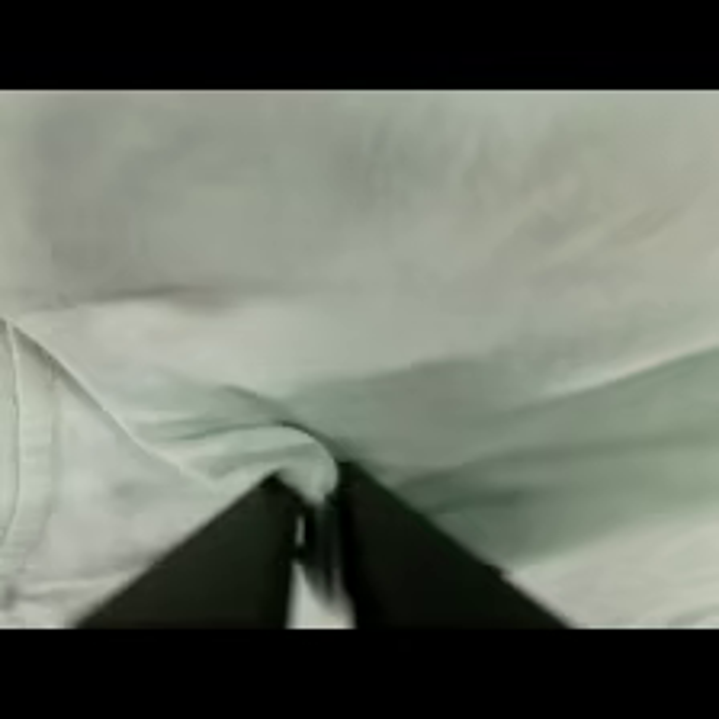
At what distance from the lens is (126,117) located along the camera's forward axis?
0.436 ft

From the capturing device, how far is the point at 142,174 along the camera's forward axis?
14.0 cm

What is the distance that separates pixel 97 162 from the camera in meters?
0.137

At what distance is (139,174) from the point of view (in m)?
0.140

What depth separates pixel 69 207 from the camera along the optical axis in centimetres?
14.2

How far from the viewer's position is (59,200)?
14.1cm

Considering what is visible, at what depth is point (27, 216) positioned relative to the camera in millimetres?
142

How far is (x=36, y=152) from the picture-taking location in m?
0.134

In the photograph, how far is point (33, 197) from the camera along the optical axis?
0.140m
